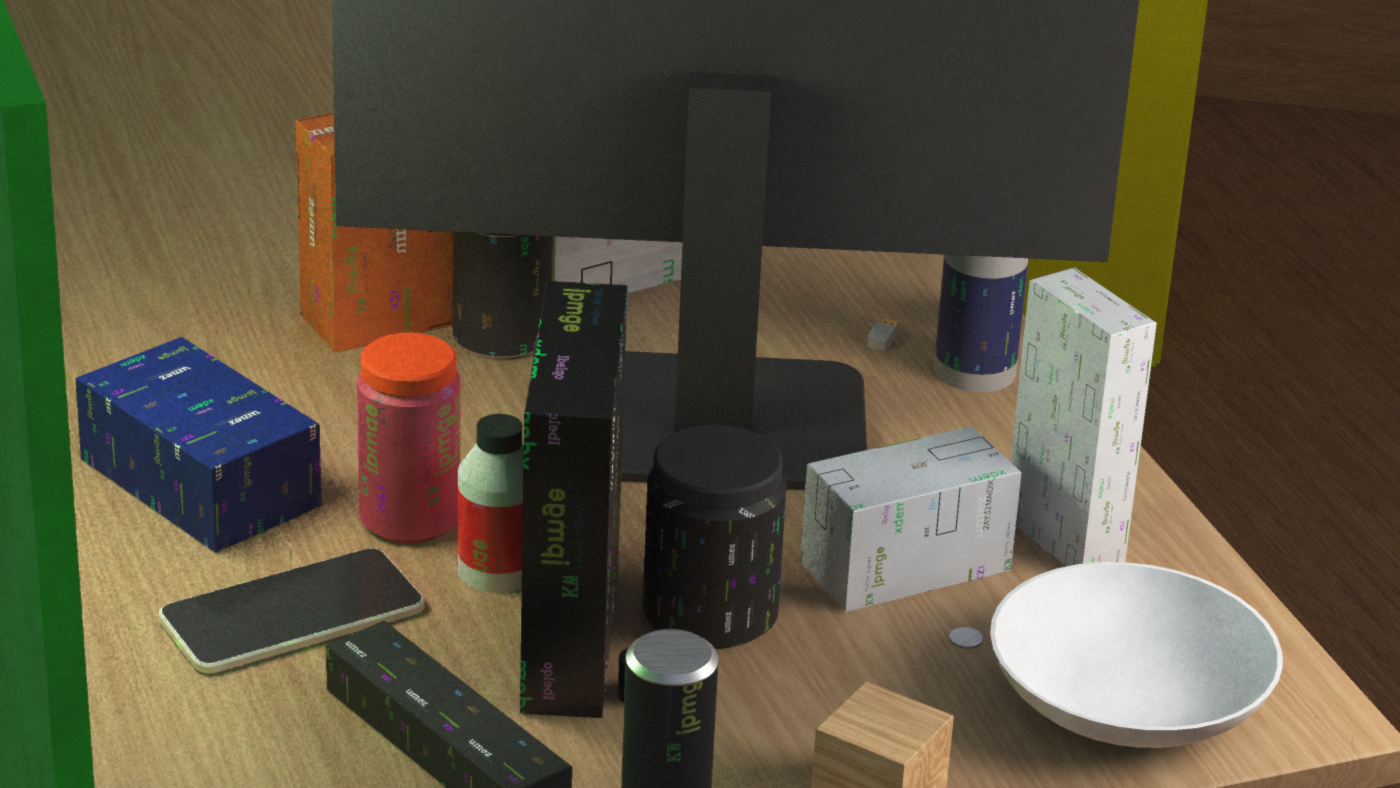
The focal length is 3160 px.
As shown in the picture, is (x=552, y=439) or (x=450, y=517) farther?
(x=450, y=517)

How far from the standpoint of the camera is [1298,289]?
416.6 cm

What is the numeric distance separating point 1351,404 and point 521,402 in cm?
186.7

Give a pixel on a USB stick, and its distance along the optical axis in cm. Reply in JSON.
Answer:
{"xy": [882, 334], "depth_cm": 238.6}

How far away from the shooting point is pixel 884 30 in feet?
6.948

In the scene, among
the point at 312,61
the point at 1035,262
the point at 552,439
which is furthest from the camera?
the point at 1035,262

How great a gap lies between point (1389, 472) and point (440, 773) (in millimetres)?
2119

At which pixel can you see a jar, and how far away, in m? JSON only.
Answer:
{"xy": [714, 534], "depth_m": 1.987}

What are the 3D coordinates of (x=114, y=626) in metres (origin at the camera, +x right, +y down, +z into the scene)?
(-0.377, 0.150, 2.034)

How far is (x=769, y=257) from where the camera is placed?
8.222ft

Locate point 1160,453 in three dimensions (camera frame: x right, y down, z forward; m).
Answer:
(0.553, 0.071, 3.792)

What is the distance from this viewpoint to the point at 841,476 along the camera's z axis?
2077mm

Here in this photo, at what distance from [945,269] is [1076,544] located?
279mm

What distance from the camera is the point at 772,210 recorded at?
218.8 cm

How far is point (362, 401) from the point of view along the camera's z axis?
6.847ft

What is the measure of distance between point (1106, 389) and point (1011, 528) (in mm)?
123

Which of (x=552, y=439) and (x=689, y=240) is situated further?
(x=689, y=240)

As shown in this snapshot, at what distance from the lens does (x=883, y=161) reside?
216.7 centimetres

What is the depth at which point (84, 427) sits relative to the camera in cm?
218.5
